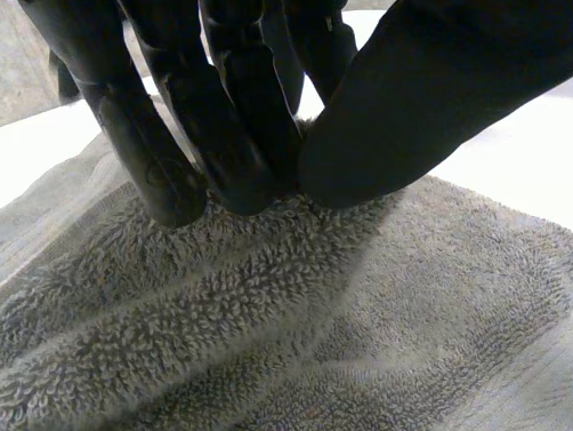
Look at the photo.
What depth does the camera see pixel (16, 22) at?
about 680 mm
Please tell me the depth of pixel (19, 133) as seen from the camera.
about 667 mm
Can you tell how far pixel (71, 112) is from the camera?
about 705 mm
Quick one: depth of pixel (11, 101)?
about 709 mm
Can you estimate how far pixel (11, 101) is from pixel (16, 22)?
about 117 mm
